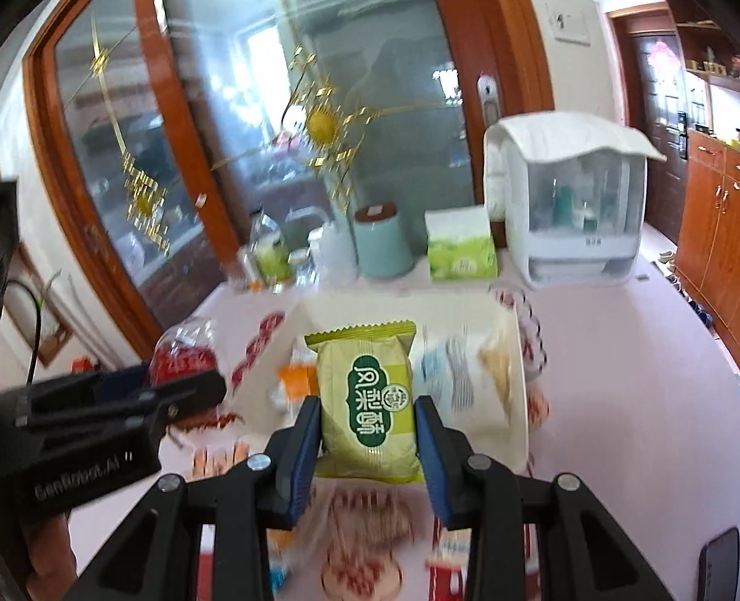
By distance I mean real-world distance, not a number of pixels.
Q1. Between point (x=514, y=346) and point (x=149, y=263), what's the distance? Roughly is fine. Tell me briefly.
A1. 134 cm

Q2. How far is point (x=514, y=346) beyond point (x=527, y=515) as seen from the camera? Roughly is fine. Tell me briefly.
A2. Roughly 25 cm farther from the camera.

Q3. Quick sanity check: point (x=598, y=174) more than 15 cm out from the camera? (yes/no)
A3. yes

Q4. Report the depth value at point (x=149, y=263). Roughly is fine. Tell me briefly.
A4. Maybe 106 cm.

Q5. Kindly provide the distance between point (x=527, y=515) and point (x=544, y=289). Roughly is fine. Answer in a sentence.
A5. That's roughly 52 cm.

Q6. Are the camera and point (x=544, y=289) less than 69 cm apart? (yes/no)
A6. yes

Q7. Between point (x=401, y=150) and point (x=528, y=176), which is nearer the lens? Tell me briefly.
A7. Point (x=528, y=176), it seems.

Q8. How far apart, point to point, are point (x=401, y=150) and point (x=598, y=174)? Roughly is fine. Tell me briefly.
A8. Looks like 39 cm.

